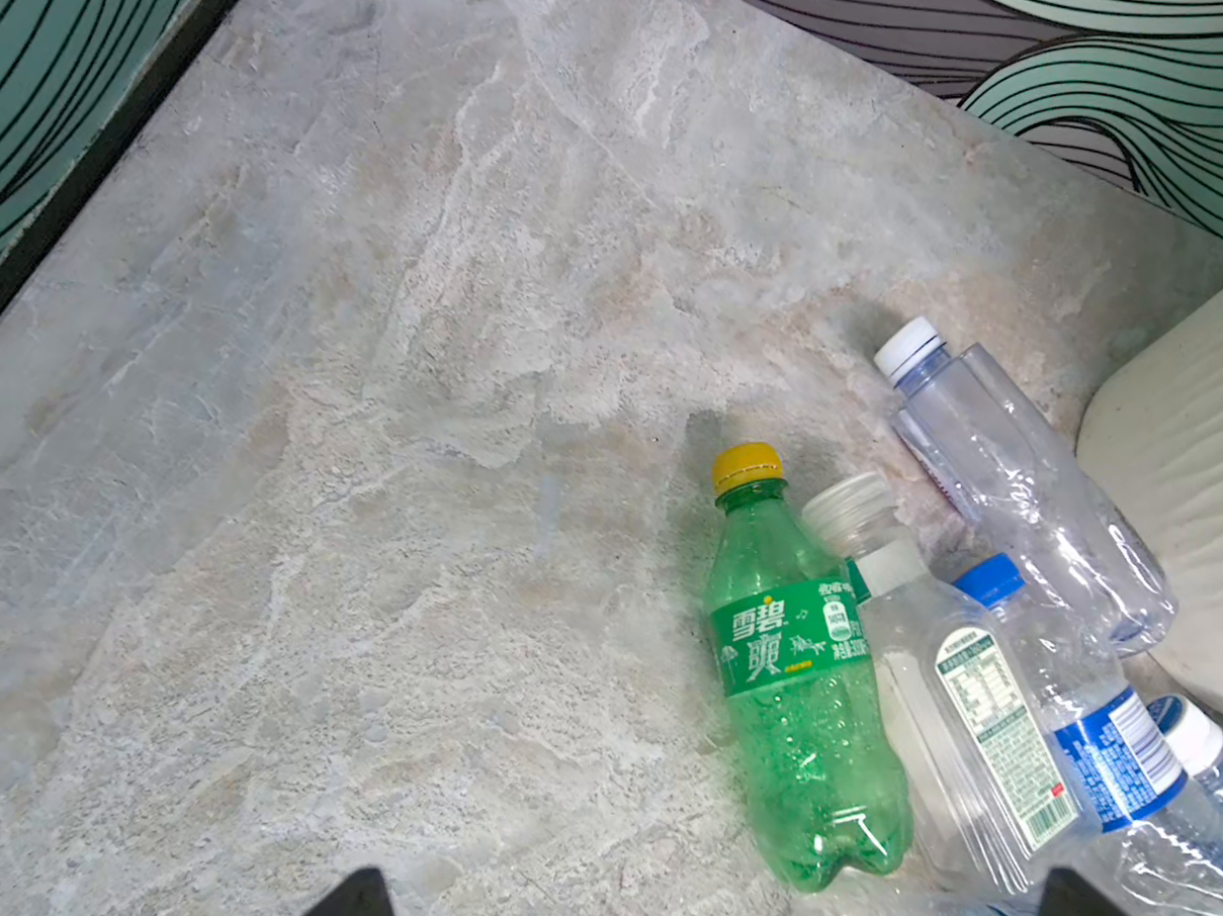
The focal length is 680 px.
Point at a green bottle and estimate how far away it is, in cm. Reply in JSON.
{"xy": [792, 650], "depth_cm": 25.1}
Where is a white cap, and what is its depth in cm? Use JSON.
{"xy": [913, 343], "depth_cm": 33.9}
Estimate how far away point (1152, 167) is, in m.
0.51
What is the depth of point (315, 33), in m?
0.34
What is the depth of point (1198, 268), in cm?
49.4
